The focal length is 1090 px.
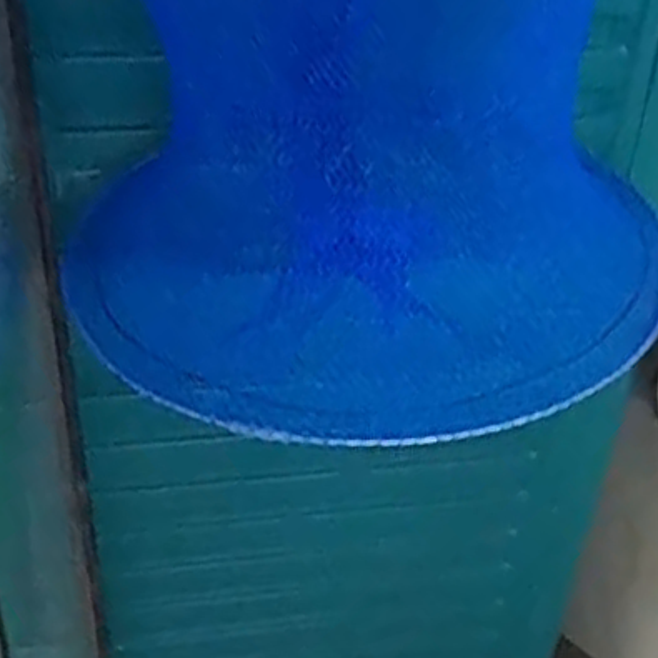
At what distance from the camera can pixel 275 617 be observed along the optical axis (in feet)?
2.199

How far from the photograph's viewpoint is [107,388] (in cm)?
48.5

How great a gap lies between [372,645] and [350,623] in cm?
2.8

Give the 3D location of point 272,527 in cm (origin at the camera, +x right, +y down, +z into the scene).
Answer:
(-3.2, 11.3, 61.6)

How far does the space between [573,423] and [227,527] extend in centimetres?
20.7

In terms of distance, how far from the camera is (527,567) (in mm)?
694

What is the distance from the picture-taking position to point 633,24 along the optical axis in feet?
1.587

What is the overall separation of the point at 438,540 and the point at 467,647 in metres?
0.105

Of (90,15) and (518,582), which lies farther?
(518,582)

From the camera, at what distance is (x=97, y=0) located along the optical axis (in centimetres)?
42.5

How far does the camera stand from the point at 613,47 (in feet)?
1.595

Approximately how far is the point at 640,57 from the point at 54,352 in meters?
0.287

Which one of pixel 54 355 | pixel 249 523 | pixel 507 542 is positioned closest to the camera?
pixel 54 355

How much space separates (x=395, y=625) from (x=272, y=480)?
0.568 ft

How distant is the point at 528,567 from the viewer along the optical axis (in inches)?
27.31

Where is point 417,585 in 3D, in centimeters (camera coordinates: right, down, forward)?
(5.6, 16.2, 68.1)

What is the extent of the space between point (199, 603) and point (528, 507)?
8.20 inches

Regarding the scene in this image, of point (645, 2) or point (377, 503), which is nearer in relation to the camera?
point (645, 2)

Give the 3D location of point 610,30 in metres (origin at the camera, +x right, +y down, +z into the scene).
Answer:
(0.121, -0.128, 0.480)

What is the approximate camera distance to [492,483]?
2.113 ft

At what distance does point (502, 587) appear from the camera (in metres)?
0.698

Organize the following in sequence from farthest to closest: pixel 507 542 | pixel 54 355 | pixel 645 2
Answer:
pixel 507 542, pixel 645 2, pixel 54 355
